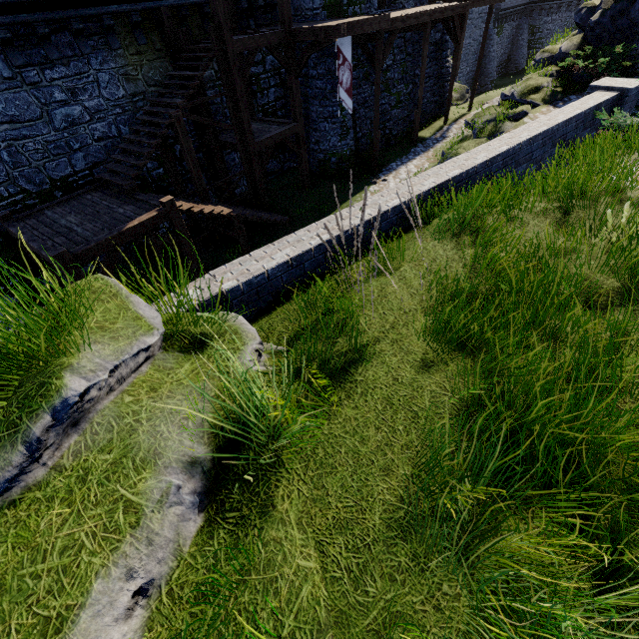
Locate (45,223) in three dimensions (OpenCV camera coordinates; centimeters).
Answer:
(-775, -273, 904)

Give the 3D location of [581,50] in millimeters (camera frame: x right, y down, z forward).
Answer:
(12580, -12916, 15336)

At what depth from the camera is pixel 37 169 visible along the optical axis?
34.4 ft

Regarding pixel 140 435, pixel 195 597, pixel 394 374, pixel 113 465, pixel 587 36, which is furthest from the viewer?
pixel 587 36

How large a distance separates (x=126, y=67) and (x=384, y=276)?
1362 cm

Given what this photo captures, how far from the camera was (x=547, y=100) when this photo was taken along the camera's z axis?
14.5 meters

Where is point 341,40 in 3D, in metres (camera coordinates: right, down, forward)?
(0.86, -10.68, 12.23)

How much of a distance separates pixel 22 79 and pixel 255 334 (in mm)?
12644

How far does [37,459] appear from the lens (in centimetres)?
175

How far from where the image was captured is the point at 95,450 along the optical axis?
192cm

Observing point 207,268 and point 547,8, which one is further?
point 547,8

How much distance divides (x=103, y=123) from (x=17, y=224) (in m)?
5.00

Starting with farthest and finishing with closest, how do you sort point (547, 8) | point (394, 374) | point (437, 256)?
point (547, 8)
point (437, 256)
point (394, 374)

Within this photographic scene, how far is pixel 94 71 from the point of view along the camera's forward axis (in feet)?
35.1

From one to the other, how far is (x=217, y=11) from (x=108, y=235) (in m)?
7.83

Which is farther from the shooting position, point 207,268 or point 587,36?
point 587,36

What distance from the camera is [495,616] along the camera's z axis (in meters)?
1.63

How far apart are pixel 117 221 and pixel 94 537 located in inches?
359

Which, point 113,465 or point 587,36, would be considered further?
point 587,36

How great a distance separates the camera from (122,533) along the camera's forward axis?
170cm

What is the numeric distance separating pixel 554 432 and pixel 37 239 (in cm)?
1114

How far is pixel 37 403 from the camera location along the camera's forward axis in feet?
5.83

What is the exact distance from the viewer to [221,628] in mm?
1578
